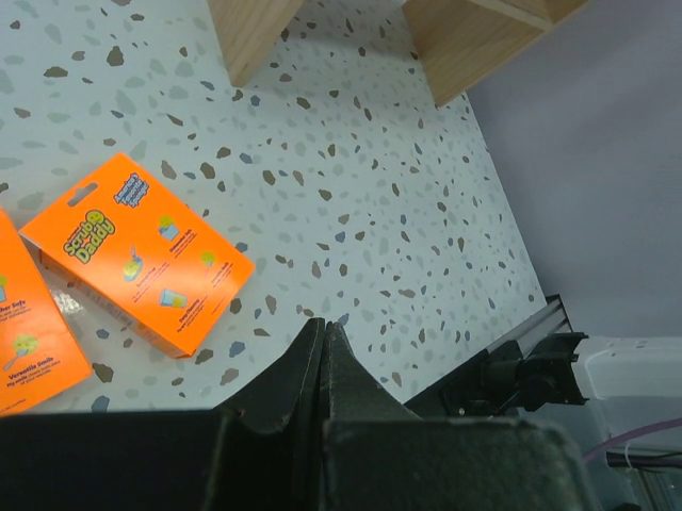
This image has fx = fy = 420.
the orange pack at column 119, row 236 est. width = 106mm
